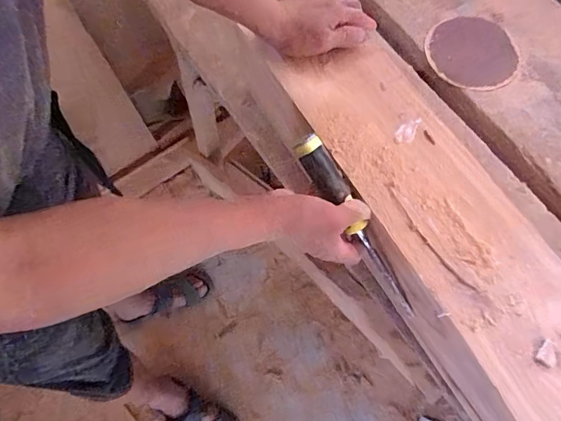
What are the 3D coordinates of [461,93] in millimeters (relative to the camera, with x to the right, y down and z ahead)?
(317, -205, 720)

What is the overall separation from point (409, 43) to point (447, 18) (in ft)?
0.33

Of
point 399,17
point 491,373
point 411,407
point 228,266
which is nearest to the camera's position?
point 491,373

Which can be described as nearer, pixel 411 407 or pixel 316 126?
pixel 316 126

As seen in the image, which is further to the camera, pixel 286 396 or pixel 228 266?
pixel 228 266

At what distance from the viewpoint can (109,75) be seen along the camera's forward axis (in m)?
1.16

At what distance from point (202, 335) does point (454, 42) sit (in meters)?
0.97

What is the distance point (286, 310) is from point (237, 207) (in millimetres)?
878

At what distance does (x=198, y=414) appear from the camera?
1.08 m

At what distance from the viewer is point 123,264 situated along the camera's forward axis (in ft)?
1.20

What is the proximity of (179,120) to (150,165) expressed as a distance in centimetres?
18.3

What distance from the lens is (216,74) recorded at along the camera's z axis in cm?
74.7

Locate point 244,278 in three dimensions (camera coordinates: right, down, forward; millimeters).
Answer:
(-108, 206, 1281)

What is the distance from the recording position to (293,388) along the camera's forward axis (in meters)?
1.18

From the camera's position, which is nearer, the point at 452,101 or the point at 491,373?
the point at 491,373

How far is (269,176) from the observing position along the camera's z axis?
1373 millimetres

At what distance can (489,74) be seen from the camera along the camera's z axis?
725mm

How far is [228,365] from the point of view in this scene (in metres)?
1.18

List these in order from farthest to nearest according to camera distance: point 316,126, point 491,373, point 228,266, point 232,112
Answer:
1. point 228,266
2. point 232,112
3. point 316,126
4. point 491,373

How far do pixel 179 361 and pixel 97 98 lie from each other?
2.425 feet

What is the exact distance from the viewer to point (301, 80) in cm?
54.4

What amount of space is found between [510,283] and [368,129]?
23.9 cm

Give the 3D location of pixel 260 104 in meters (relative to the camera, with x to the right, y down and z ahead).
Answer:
(-0.033, -0.173, 0.692)
